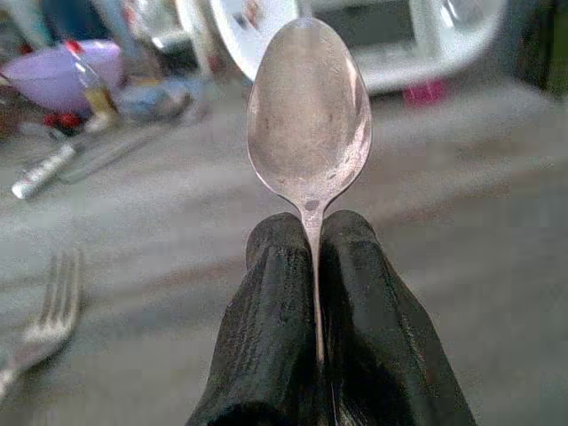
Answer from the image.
The spoon at <310, 116> is how far from the point at <495, 21>?
(A) 28.7cm
(B) 45.8cm
Answer: A
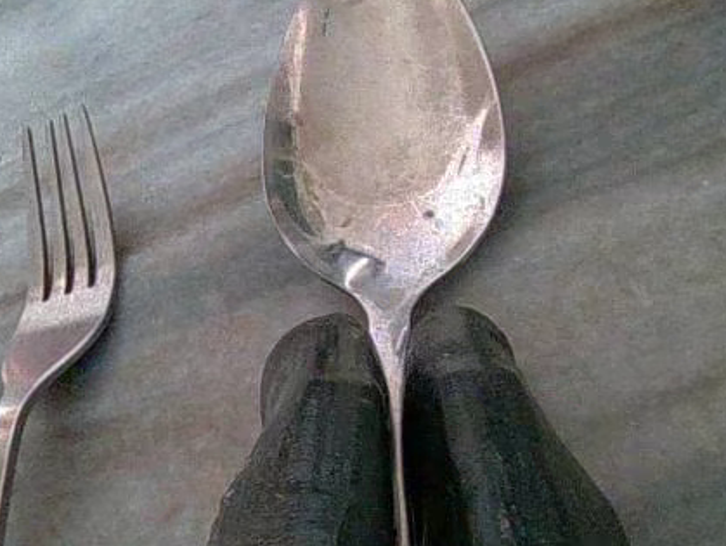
The point at <239, 286> is how far from the spoon at <382, 115>?
(A) 6.8cm
(B) 3.9cm
Answer: B
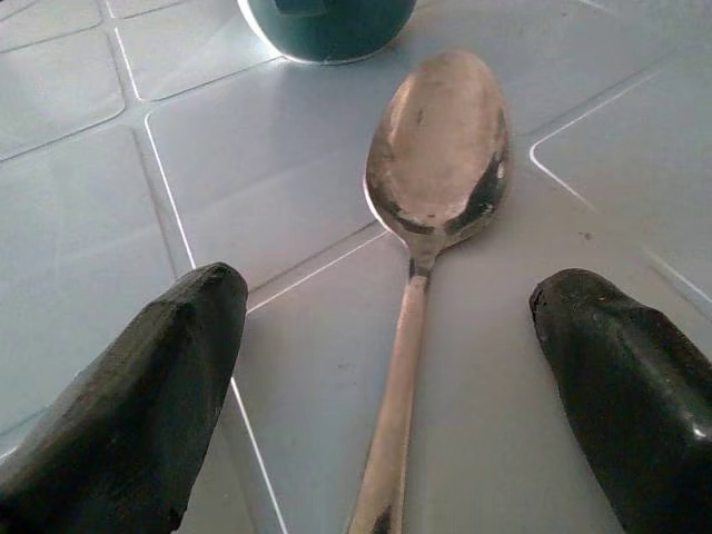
The metal spoon at <438, 155> is how far from the point at <94, 280>?
(A) 6.1cm
(B) 9.7cm
(C) 15.4cm
(D) 24.3cm
Answer: B
